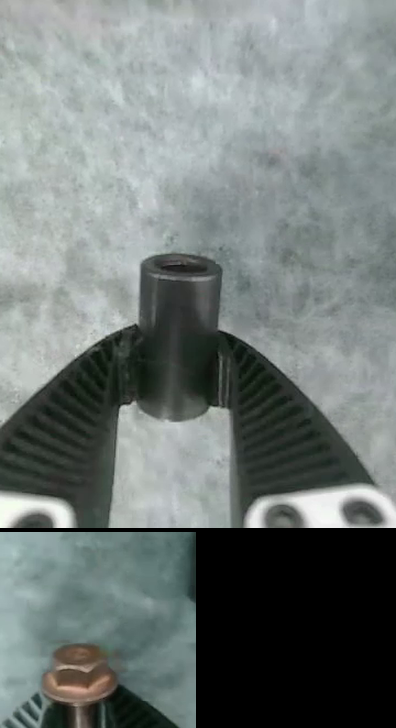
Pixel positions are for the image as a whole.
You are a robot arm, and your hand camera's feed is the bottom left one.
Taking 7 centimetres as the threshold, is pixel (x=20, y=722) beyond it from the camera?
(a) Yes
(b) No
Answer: a
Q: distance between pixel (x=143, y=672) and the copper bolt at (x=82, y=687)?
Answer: 2.3 centimetres
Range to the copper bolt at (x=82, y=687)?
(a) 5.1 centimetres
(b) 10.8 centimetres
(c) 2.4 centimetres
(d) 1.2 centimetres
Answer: b
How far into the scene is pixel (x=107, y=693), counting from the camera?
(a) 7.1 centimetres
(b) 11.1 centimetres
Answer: b
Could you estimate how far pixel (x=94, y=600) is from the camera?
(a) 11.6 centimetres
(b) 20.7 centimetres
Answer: a
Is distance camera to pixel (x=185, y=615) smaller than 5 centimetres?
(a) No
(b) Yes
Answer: a
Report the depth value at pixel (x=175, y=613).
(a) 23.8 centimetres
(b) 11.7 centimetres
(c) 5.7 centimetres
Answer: b
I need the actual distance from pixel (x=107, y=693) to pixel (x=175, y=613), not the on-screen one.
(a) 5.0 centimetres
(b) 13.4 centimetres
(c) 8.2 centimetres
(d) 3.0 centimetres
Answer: d
